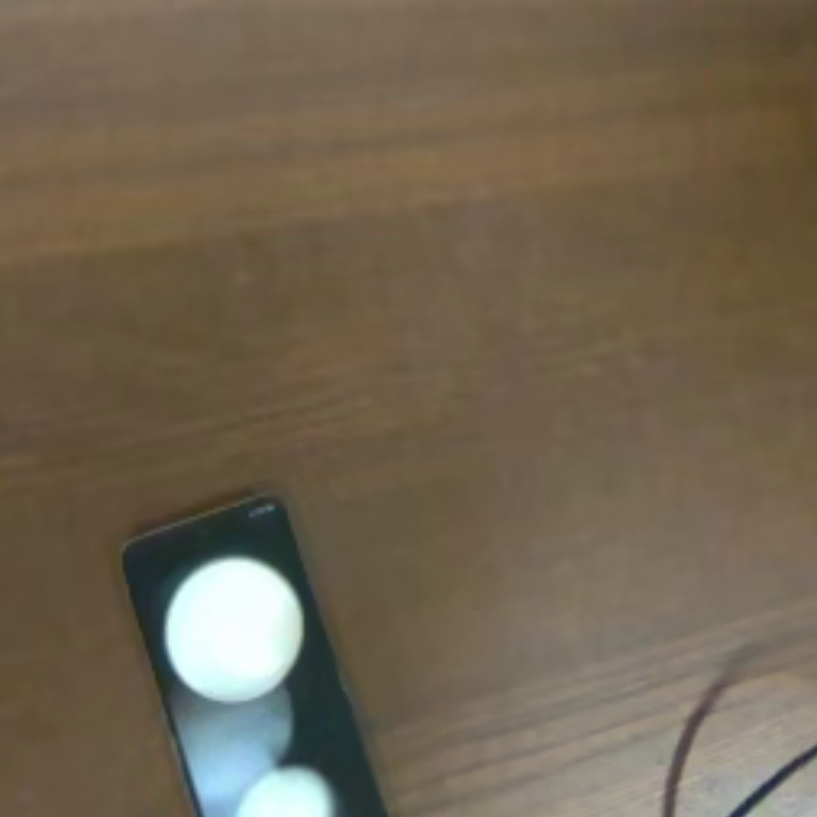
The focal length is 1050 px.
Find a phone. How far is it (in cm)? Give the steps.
Location: (269, 747)
Edges: (168, 718), (338, 664)
Apparent size = √((338 − 168)² + (718 − 664)²) = 178 px
True size ≈ 7.1 cm
Distance = focal length × true size ÷ apparent size = 1050 × 7.1 ÷ 178 = 41.9 cm
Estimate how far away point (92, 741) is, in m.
0.404
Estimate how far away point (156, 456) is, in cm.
45.1
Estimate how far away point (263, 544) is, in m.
0.449
